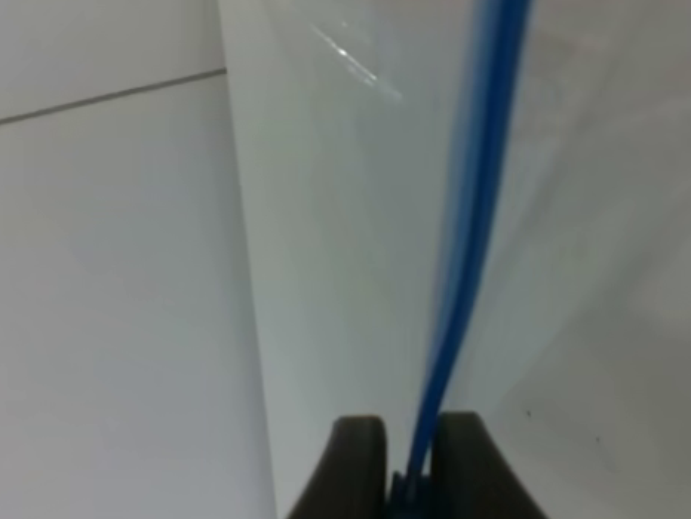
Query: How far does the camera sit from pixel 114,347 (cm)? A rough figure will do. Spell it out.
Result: Forty-six centimetres.
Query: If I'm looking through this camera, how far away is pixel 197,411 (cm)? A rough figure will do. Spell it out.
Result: Fifty-one centimetres.
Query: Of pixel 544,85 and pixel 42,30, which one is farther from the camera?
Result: Pixel 42,30.
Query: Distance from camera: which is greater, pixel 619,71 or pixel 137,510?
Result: Pixel 137,510.
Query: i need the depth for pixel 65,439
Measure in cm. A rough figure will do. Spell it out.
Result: Forty-six centimetres.
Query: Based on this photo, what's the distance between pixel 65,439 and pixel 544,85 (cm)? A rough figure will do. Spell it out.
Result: Thirty-one centimetres.
